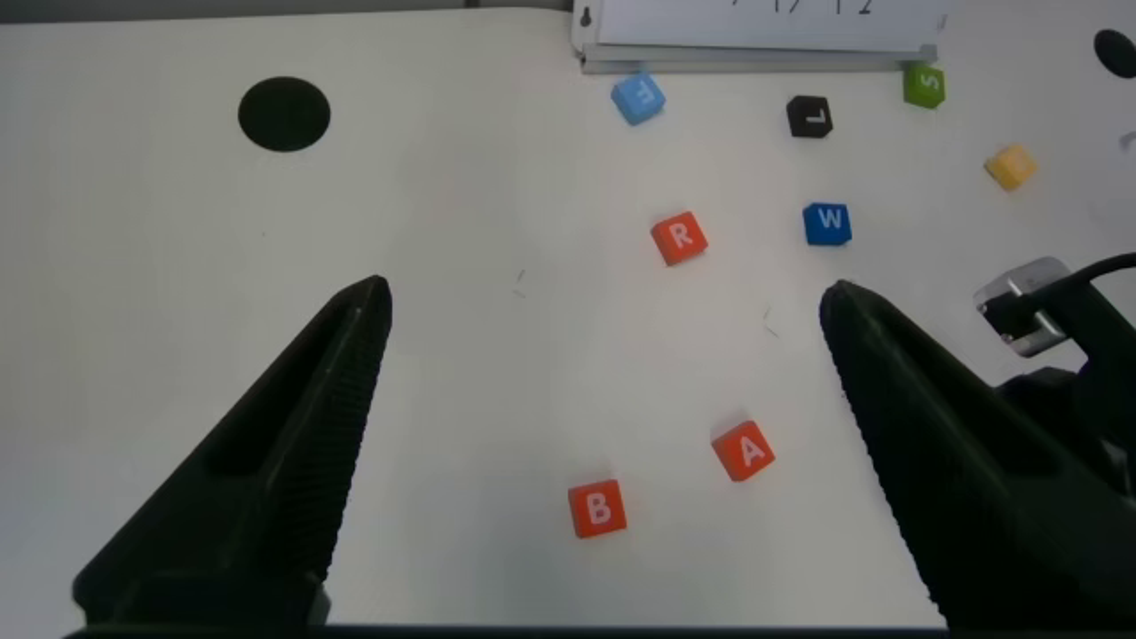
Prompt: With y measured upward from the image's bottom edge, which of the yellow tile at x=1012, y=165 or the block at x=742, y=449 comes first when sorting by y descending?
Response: the yellow tile

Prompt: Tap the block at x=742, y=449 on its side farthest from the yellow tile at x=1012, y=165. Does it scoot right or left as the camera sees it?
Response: right

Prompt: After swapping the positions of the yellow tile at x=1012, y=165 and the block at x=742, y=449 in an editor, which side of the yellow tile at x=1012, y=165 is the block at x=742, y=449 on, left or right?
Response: right

